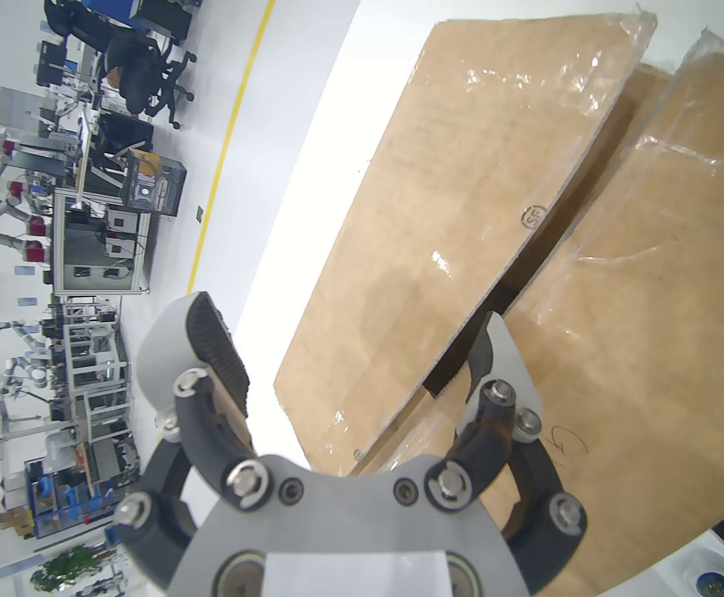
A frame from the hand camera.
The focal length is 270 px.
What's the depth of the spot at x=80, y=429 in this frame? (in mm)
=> 3536 mm
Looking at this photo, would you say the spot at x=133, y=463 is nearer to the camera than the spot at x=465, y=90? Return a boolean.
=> False
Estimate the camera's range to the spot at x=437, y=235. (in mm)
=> 152 mm
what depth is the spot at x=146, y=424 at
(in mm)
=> 3340 mm
